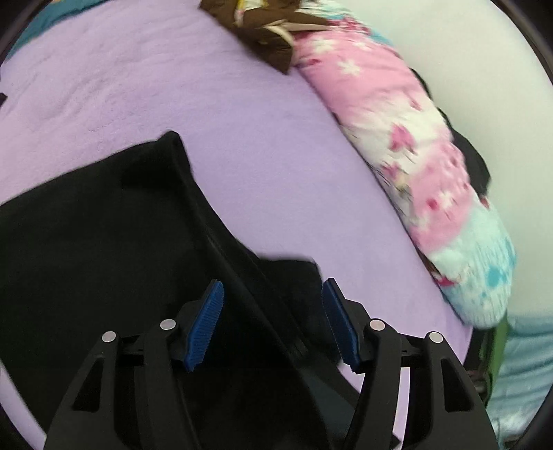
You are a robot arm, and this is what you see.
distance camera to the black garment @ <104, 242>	6 inches
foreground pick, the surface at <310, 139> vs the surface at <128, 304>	the surface at <128, 304>
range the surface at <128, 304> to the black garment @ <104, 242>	2 inches
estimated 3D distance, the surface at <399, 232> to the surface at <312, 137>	10 inches
